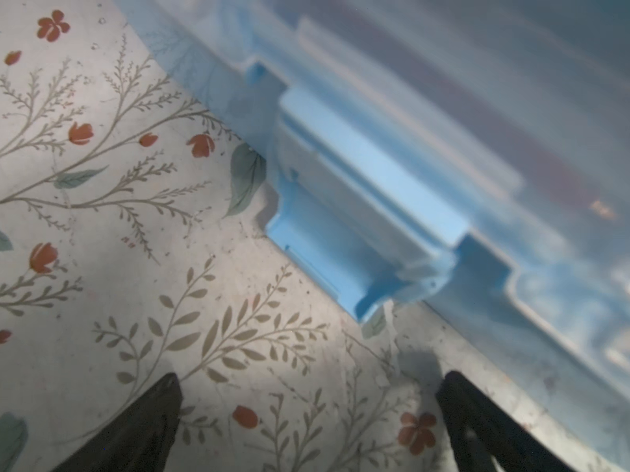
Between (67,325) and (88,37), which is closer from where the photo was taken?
(67,325)

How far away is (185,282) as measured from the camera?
106 millimetres

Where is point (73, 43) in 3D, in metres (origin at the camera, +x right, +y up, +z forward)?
(-0.118, 0.088, 0.128)

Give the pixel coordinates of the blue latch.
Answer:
[362,212]

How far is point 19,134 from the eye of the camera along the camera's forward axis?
11.8 cm

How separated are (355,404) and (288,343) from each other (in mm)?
32

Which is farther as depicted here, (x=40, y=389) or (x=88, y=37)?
(x=88, y=37)

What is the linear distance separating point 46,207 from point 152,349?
75 mm

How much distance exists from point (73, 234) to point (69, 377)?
52mm

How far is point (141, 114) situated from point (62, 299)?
0.080m

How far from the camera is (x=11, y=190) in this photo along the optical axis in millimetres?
113

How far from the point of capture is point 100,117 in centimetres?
12.0

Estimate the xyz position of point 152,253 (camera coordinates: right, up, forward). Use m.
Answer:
(-0.067, -0.007, 0.108)

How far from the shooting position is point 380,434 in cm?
9.6

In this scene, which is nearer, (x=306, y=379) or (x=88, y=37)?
(x=306, y=379)

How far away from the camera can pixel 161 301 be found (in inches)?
4.11

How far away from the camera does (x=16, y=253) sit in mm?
108

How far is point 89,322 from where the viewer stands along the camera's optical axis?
0.103 m
